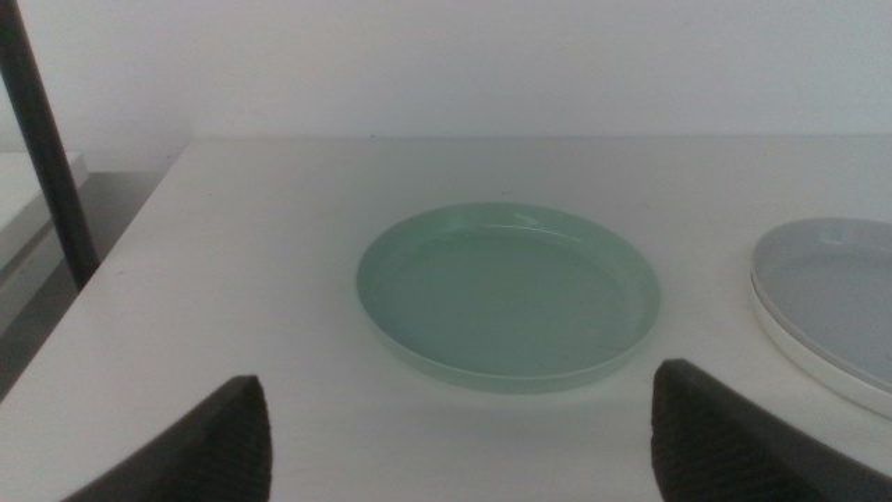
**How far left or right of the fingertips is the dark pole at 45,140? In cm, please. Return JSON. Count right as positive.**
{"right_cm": -23.9}

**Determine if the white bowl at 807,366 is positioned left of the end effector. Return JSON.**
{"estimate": false}

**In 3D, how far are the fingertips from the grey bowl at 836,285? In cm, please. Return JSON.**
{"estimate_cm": 39.5}

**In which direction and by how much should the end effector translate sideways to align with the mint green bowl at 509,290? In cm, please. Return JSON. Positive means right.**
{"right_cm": 3.8}

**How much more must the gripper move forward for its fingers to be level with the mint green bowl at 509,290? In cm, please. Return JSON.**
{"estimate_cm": 27.4}

